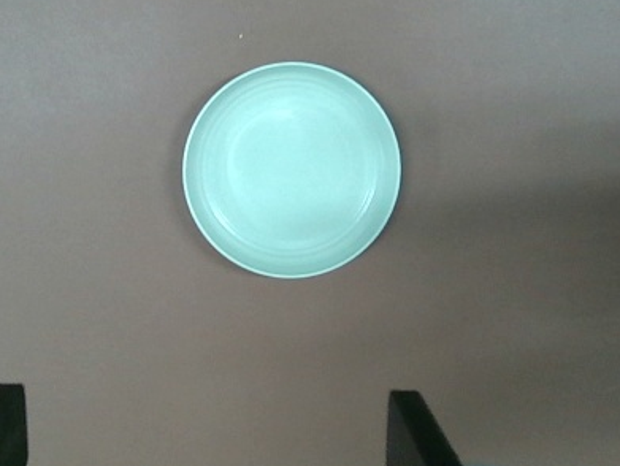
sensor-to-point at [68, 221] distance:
53.3 centimeters
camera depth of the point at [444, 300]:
57.6 centimeters
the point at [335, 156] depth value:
53.8 centimeters
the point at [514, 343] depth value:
59.0 centimeters
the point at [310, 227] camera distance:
54.8 centimeters
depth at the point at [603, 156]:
55.7 centimeters
